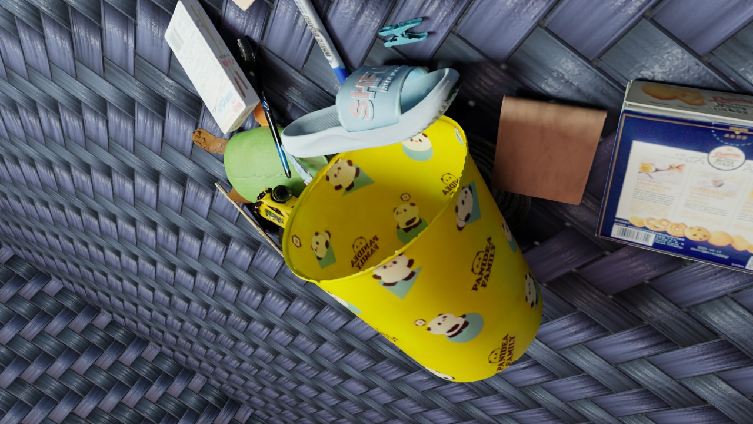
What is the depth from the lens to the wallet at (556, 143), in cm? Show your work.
Edges: (496, 140), (595, 155)
Actual span across the line of sight ≈ 10.5 cm
Span in pixels = √((595 − 496)² + (155 − 140)²) = 100 px
Focal length ≈ 540 px
Depth = focal length × actual span ÷ span in pixels = 540 × 10.5 ÷ 100 = 56.7 cm
